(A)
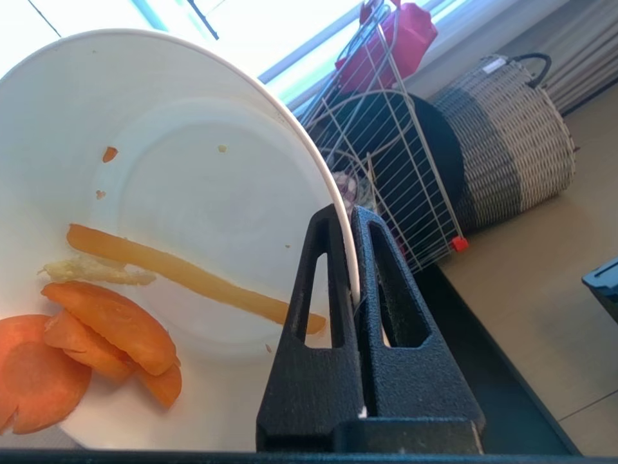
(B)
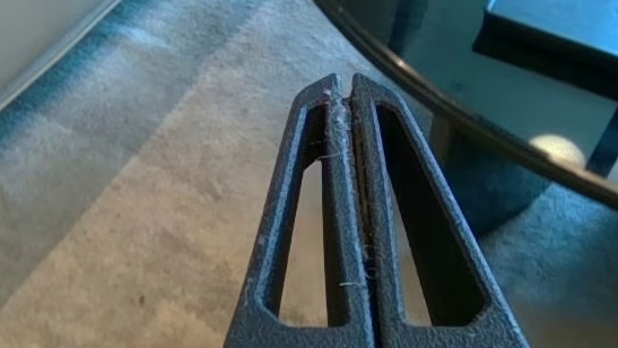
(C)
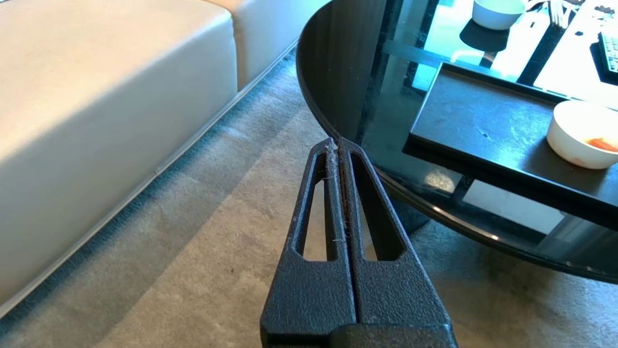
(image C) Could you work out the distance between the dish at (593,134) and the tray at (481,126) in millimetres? 175 millimetres
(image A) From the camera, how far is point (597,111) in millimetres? 1145 millimetres
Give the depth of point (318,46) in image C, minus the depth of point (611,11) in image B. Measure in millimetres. 125 millimetres
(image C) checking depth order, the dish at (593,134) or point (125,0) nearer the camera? the dish at (593,134)
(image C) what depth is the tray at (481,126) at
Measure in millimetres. 598 millimetres
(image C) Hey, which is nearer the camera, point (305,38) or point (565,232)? point (565,232)
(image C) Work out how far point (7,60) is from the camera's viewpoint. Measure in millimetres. 681 millimetres
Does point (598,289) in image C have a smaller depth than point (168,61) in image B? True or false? true
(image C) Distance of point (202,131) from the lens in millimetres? 1042 millimetres
